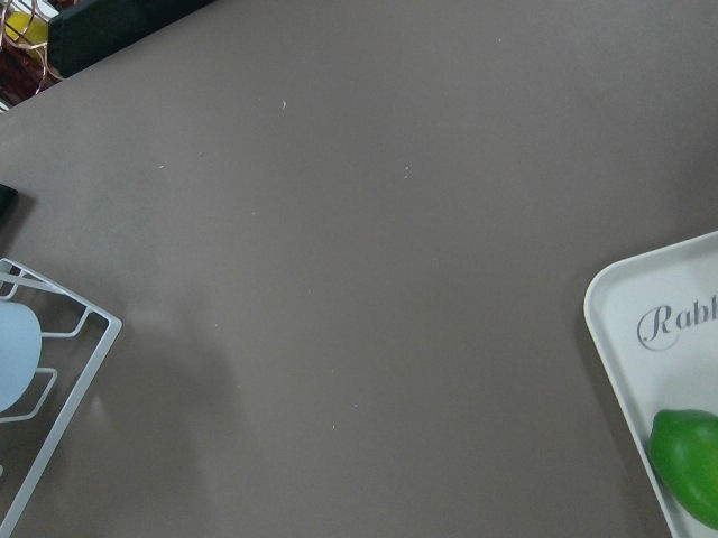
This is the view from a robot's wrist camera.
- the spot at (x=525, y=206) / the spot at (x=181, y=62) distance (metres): 0.325
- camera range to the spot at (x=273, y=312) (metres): 0.397
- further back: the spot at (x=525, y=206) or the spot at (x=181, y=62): spot at (x=181, y=62)
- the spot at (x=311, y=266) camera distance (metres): 0.398
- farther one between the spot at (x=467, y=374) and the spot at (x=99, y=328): spot at (x=99, y=328)
